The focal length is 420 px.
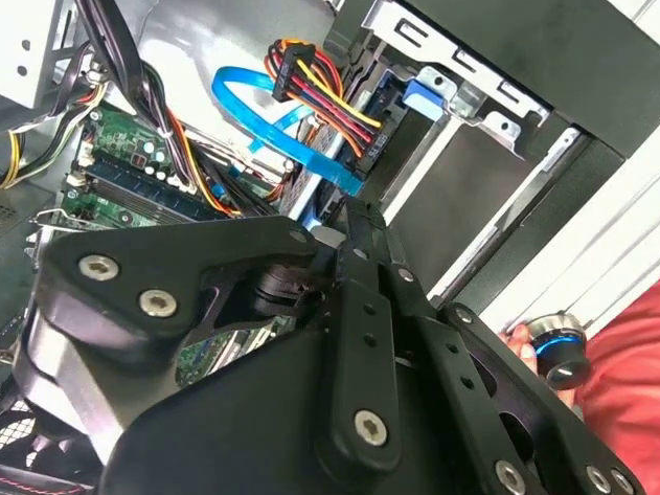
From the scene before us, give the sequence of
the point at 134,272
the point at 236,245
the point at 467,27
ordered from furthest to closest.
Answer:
the point at 467,27 → the point at 236,245 → the point at 134,272

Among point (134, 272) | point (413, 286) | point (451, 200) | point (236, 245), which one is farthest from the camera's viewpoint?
point (451, 200)

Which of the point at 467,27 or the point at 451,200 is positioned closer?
the point at 467,27

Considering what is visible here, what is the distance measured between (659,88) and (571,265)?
291mm

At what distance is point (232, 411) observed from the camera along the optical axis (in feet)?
0.205

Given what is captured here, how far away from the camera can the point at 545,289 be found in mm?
426

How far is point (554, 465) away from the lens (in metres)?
0.083

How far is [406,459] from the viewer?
0.223 feet

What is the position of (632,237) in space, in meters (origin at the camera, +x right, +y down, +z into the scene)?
(0.291, -0.010, 0.396)

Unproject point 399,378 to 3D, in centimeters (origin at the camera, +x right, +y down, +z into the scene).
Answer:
(1.4, 2.7, 8.7)

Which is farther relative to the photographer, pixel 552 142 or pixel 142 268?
pixel 552 142

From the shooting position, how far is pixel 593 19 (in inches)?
5.63

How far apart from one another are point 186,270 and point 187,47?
27.6 cm

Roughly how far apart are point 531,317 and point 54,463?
458 millimetres

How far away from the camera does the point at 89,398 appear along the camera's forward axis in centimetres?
6.3

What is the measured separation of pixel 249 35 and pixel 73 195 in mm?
191

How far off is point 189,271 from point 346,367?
0.035 meters

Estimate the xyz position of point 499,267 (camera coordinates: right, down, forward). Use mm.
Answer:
(79, 9, 194)

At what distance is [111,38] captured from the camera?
18.4 cm

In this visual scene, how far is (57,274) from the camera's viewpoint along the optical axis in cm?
6.4

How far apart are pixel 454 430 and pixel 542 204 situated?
13.7cm

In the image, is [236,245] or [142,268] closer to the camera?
[142,268]

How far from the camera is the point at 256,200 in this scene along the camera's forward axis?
28.6 cm
